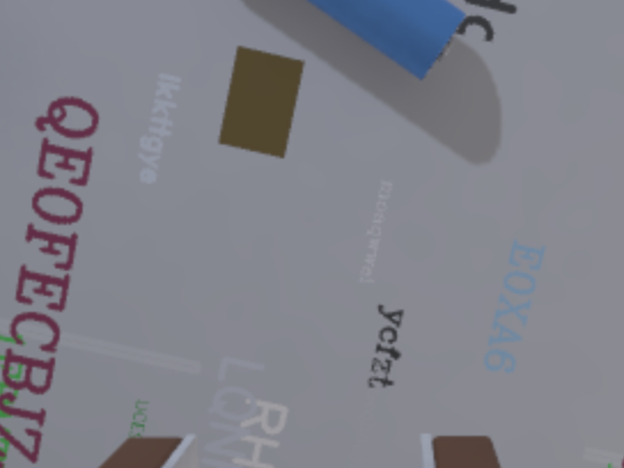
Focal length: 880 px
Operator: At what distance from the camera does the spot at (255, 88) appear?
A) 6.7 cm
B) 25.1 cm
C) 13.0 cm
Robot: B)
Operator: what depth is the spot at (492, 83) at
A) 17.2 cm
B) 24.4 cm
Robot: B)
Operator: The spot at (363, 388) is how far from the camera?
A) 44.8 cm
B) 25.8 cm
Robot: B)
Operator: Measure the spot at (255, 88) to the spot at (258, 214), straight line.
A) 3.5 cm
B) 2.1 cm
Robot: A)
